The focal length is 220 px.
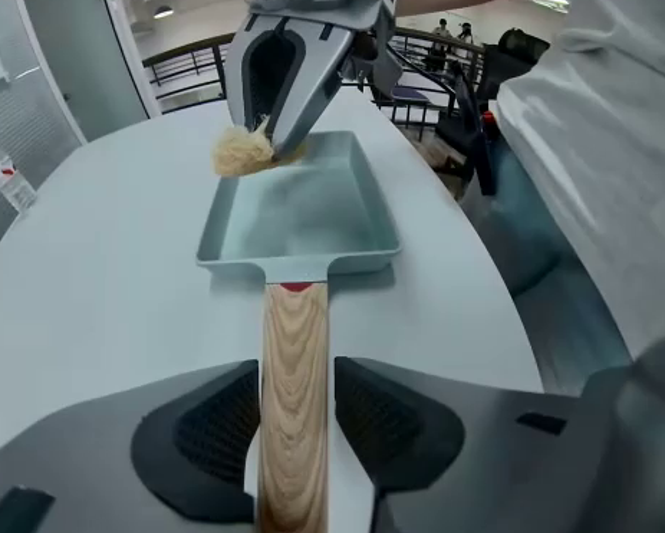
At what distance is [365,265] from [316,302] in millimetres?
69

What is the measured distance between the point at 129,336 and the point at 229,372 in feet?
0.498

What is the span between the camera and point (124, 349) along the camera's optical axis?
0.438 feet

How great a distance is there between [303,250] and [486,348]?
18.5 centimetres

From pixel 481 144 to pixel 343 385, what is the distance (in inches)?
12.75

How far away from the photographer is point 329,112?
38.6cm

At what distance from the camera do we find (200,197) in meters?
0.236

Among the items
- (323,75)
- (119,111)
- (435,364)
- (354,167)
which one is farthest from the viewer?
(119,111)

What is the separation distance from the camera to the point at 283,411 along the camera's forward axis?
0.295 ft

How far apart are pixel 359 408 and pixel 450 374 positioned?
0.377ft

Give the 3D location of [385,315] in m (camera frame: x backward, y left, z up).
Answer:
(-0.178, -0.044, -0.040)

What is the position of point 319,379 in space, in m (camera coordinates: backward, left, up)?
(-0.101, 0.005, -0.056)

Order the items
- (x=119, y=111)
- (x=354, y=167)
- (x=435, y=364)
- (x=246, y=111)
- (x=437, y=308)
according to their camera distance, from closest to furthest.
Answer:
(x=246, y=111) < (x=435, y=364) < (x=437, y=308) < (x=354, y=167) < (x=119, y=111)

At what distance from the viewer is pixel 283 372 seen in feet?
0.325

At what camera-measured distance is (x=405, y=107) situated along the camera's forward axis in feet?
5.115

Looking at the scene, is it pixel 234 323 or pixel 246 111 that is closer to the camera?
pixel 246 111

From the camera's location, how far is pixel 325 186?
10.07 inches

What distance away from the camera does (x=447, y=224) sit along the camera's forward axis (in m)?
0.239

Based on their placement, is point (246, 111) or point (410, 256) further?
point (410, 256)

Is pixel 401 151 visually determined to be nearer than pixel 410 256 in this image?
No

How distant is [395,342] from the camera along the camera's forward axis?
0.166 m

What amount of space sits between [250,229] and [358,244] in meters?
0.112

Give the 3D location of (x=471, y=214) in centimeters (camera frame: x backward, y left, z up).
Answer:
(-30.8, -21.7, 7.7)
